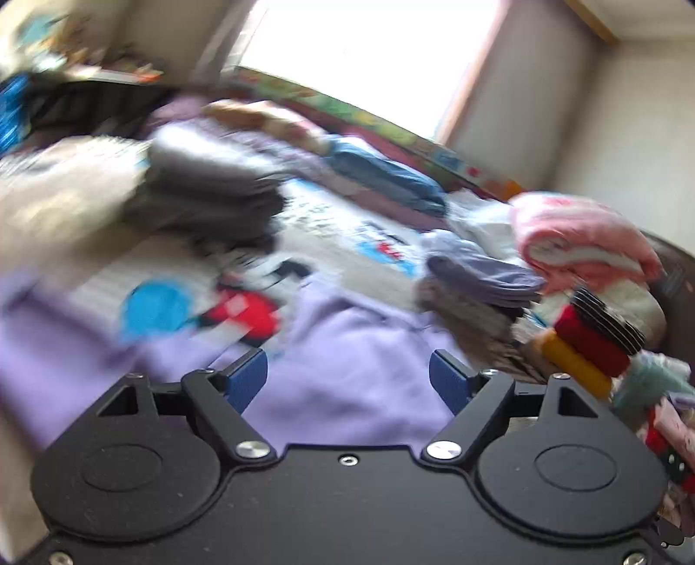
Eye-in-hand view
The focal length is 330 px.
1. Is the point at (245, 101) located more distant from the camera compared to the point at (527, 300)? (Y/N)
Y
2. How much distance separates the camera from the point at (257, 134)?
1.203 m
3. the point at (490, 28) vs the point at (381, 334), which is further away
the point at (490, 28)
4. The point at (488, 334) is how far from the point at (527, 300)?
0.103 m
